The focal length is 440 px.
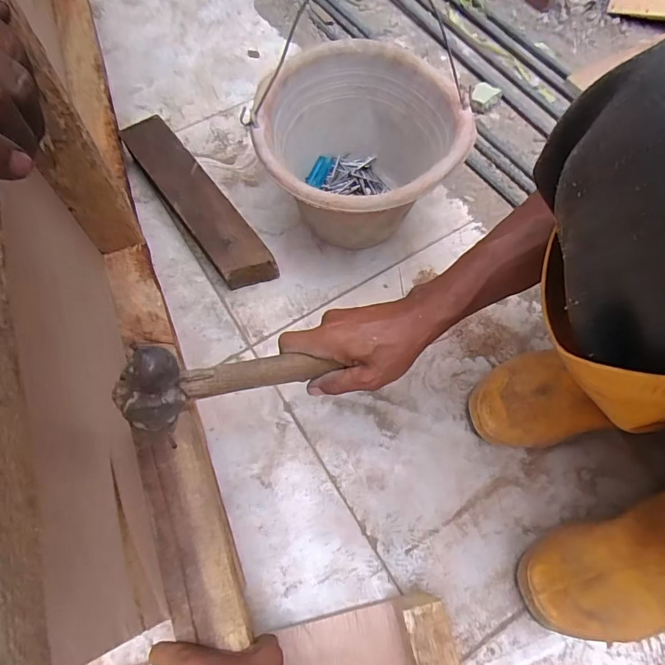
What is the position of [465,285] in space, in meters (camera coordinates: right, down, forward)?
(0.108, -0.038, 0.357)

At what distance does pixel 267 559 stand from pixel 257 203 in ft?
1.556

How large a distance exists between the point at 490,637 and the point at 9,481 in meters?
0.471

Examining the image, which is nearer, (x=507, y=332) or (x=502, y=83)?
(x=507, y=332)

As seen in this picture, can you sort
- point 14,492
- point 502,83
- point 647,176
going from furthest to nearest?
1. point 502,83
2. point 647,176
3. point 14,492

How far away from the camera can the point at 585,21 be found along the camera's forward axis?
0.809 m

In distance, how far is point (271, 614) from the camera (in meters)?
0.439

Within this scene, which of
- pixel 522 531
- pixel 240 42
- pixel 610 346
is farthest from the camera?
pixel 240 42

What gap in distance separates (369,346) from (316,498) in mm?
223

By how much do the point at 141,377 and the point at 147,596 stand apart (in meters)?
0.177

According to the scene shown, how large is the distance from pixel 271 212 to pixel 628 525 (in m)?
0.568

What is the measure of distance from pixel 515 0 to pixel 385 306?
2.652ft

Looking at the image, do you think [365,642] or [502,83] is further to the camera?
[502,83]

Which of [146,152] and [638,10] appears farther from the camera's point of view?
[638,10]

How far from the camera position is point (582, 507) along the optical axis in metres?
0.484

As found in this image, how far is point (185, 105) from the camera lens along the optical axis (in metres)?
0.752

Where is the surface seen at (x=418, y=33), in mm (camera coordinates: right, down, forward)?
(159, -556, 813)

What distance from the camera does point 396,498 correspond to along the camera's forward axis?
483 mm

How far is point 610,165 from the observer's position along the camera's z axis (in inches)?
7.27

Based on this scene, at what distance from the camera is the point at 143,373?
0.286m

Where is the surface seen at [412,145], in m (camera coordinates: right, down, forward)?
(0.106, -0.249, 0.581)

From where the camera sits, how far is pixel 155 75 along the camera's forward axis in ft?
2.561

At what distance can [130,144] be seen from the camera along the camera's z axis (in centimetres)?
65.5
